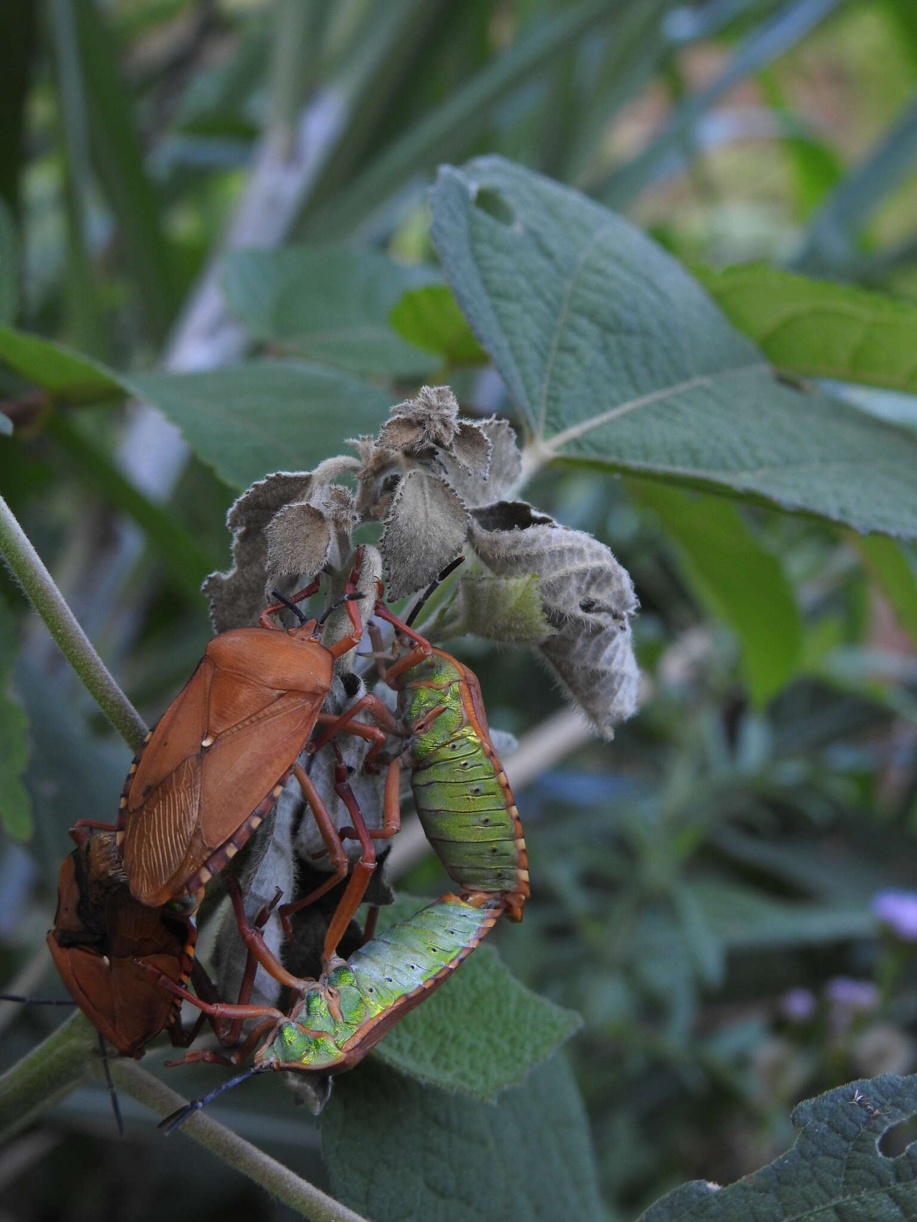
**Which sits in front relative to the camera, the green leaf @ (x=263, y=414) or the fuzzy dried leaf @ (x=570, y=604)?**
fuzzy dried leaf

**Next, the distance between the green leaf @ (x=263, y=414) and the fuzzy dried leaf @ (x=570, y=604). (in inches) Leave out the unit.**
1.8

